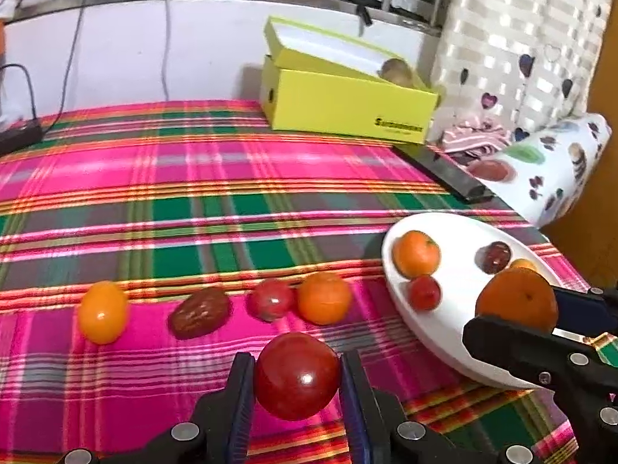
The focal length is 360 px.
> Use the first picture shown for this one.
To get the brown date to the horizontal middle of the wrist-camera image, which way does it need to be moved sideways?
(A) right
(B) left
(A) right
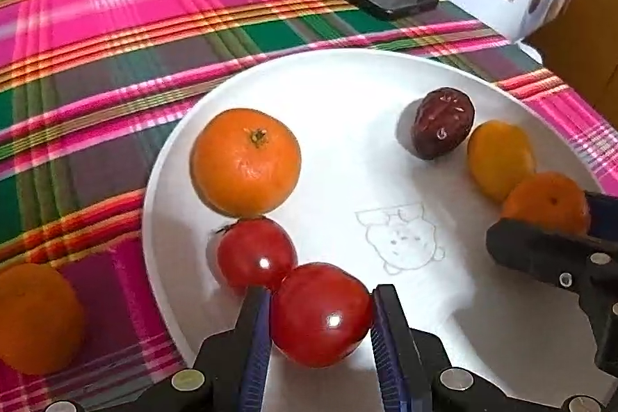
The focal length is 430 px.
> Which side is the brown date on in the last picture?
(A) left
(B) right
(B) right
